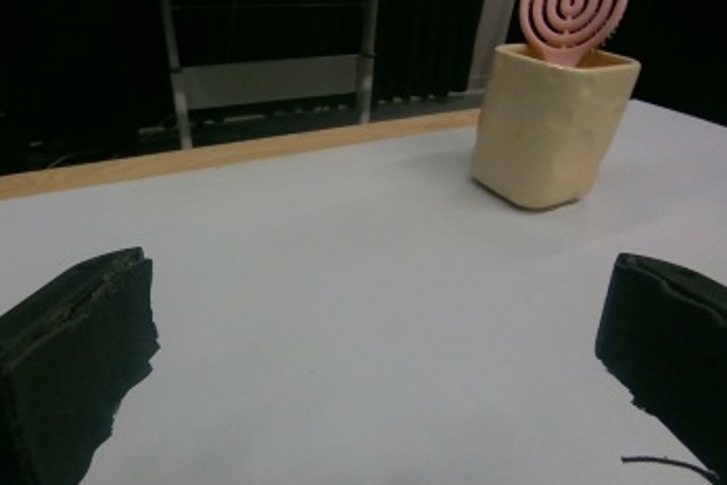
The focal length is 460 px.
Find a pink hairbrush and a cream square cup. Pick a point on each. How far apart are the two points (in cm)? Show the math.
Pink hairbrush: at (567, 26), depth: about 33.2 cm
Cream square cup: at (554, 105), depth: about 31.3 cm
Difference across the image: about 6.7 cm
Depth difference = 33.2 - 31.3 = 1.9 cm
Total distance = sqrt(difference across the image^2 + depth difference^2) = sqrt(6.7^2 + 1.9^2) = 7.0 cm
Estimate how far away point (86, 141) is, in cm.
169.0
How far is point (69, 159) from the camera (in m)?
1.770
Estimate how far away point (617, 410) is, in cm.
21.3
